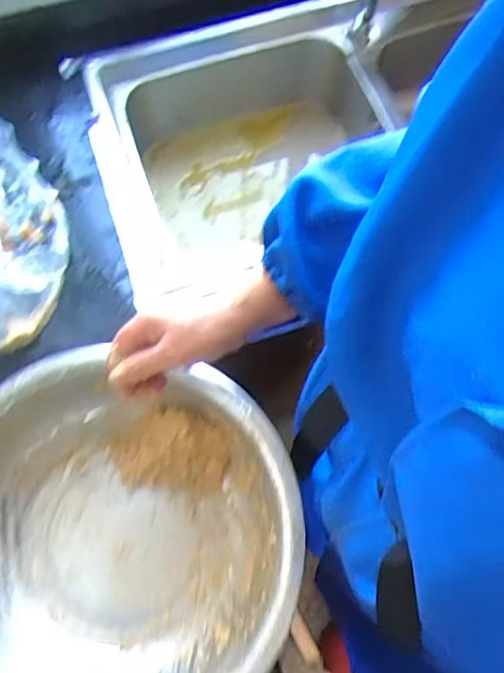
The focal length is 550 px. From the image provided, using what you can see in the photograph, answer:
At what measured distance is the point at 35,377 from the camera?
0.551m

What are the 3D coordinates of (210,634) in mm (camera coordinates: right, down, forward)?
(-42, 299, 537)

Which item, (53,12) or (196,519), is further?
(53,12)

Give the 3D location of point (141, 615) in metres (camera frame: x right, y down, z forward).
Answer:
(-0.117, 0.295, 0.565)

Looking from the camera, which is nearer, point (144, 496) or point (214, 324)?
point (214, 324)

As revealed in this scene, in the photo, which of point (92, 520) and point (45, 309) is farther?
point (45, 309)

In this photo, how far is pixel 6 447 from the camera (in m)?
0.566

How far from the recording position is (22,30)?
78.7cm

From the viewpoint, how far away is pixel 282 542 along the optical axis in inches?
20.15

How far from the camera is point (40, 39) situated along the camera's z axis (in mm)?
806

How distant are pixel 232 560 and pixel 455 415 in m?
0.422

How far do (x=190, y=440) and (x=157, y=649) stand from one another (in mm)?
215

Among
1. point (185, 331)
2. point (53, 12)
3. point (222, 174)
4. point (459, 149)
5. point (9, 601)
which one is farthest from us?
point (222, 174)

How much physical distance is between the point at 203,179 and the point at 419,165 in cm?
73.5

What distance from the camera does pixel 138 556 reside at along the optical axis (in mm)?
591

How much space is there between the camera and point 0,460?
566 millimetres

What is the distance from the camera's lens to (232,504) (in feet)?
1.971

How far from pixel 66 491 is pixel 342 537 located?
329mm

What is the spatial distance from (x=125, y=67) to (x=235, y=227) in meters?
0.302

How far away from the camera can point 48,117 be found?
2.741ft

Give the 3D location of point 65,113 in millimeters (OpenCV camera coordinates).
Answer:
(-282, -333, 839)

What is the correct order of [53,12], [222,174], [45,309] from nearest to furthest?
[45,309] → [53,12] → [222,174]

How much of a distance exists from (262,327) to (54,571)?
354 millimetres
